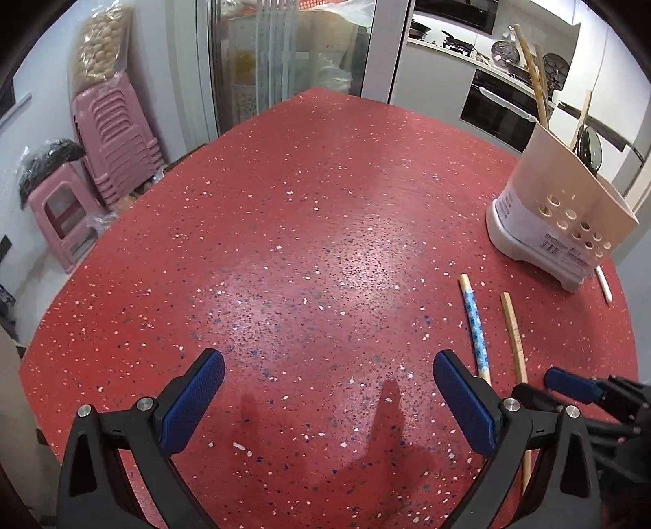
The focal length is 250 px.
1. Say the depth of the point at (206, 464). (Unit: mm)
96 mm
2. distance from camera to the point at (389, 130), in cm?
34.0 cm
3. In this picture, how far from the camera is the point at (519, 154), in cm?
128.4 cm
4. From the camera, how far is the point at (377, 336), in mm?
150 mm
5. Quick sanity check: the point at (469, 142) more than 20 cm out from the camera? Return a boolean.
true
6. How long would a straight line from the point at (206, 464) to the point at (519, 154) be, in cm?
215.0 cm
